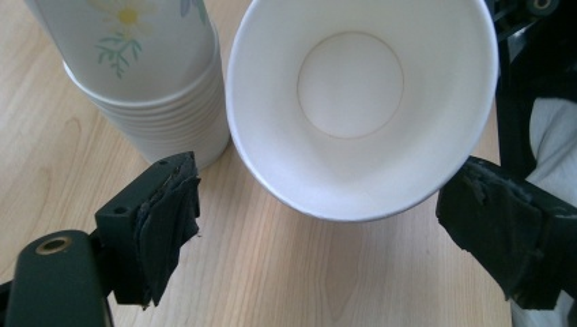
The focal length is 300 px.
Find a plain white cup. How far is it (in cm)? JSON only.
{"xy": [361, 82], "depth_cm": 9.9}
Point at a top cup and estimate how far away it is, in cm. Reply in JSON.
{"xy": [135, 44], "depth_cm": 10.8}
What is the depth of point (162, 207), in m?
0.073
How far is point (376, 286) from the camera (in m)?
0.207
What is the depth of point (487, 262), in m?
0.077
